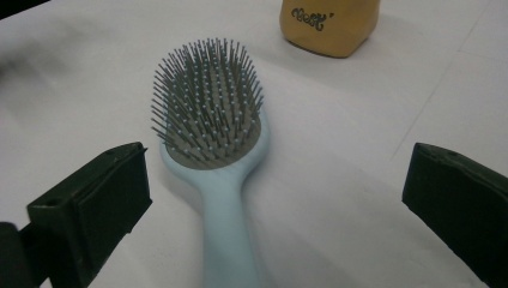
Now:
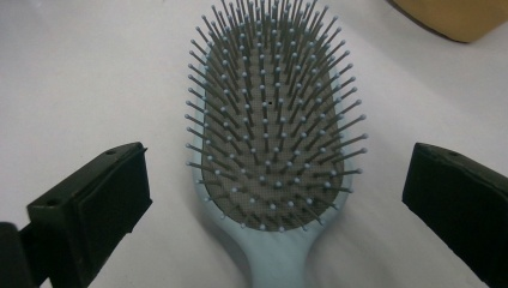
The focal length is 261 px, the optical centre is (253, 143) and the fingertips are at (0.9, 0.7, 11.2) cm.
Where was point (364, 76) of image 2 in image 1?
[280, 85]
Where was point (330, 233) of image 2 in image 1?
[259, 173]
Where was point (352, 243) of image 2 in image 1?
[281, 181]
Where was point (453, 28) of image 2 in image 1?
[331, 49]
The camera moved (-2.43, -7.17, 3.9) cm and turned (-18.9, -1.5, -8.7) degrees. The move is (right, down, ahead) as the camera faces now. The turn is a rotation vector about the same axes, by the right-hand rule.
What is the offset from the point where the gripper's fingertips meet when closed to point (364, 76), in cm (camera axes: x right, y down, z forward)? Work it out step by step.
In image 1: (280, 85)
Lens distortion: small
Without the rotation = (280, 85) rotated by (18.9, 1.5, 8.7) degrees = (308, -10)
Parallax in y = -10 - 76 = -86 px
Pixels from centre = -10 - 143 = -153 px
Depth = (focal length * move down - pixels from centre * move ahead) / parallax = (261 * (-7.17) - (-153) * 3.9) / (-86) = (-1871.37 - (-596.7)) / (-86) = -1274.67 / (-86) = 14.8 cm
Right of the camera = (x - centre x) * depth / focal length = (364 - 253) * 14.8 / 261 = 6.3 cm
Down from the camera = (y - centre y) * depth / focal length = (76 - 143) * 14.8 / 261 = -3.8 cm
Offset = (right, down, depth) - fingertips = (6.3, -3.8, 14.8) - (0.9, 0.7, 11.2) = (5.4, -4.5, 3.6) cm
Between the fingers? no
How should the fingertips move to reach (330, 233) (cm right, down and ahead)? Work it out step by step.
In image 1: (259, 173)
Lens distortion: small
Without the rotation = (259, 173) rotated by (18.9, 1.5, 8.7) degrees = (268, 87)
Parallax in y = 87 - 233 = -146 px
Pixels from centre = 87 - 143 = -56 px
Depth = (focal length * move down - pixels from centre * move ahead) / parallax = (261 * (-7.17) - (-56) * 3.9) / (-146) = (-1871.37 - (-218.4)) / (-146) = -1652.97 / (-146) = 11.3 cm
Right of the camera = (x - centre x) * depth / focal length = (330 - 253) * 11.3 / 261 = 3.3 cm
Down from the camera = (y - centre y) * depth / focal length = (233 - 143) * 11.3 / 261 = 3.9 cm
Offset = (right, down, depth) - fingertips = (3.3, 3.9, 11.3) - (0.9, 0.7, 11.2) = (2.4, 3.2, 0.1) cm
Between the fingers? no
